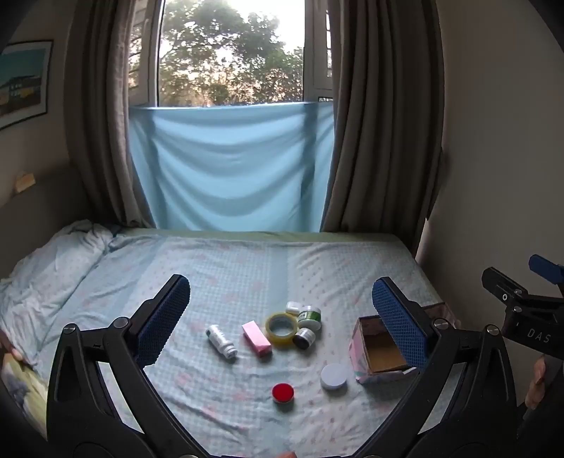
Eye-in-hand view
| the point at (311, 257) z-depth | 0.936 m |
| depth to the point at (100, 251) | 0.840 m |
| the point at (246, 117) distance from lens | 0.970 m |
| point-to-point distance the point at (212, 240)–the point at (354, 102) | 0.920 m |
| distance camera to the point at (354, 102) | 0.732 m |
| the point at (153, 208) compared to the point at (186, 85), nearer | the point at (186, 85) |
